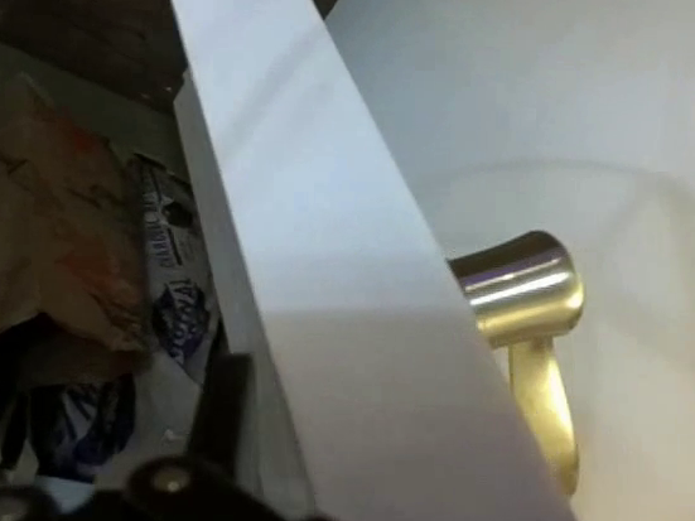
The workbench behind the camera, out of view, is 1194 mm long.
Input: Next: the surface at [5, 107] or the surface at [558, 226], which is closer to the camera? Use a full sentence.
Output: The surface at [5, 107] and the surface at [558, 226] differ in depth, and the closer of them is the surface at [558, 226].
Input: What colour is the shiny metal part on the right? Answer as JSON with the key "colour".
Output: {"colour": "gold"}
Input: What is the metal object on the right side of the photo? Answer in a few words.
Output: A lever handle
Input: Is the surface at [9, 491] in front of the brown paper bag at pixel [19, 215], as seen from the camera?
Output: yes
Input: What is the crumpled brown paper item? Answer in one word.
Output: Bag
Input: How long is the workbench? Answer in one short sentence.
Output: The workbench is 1194 mm long.
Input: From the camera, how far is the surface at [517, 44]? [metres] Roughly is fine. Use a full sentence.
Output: The surface at [517, 44] lies at roughly 0.88 meters from the camera.
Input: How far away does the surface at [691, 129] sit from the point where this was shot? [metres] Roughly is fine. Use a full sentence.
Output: From the lens, the surface at [691, 129] is about 0.69 meters away.
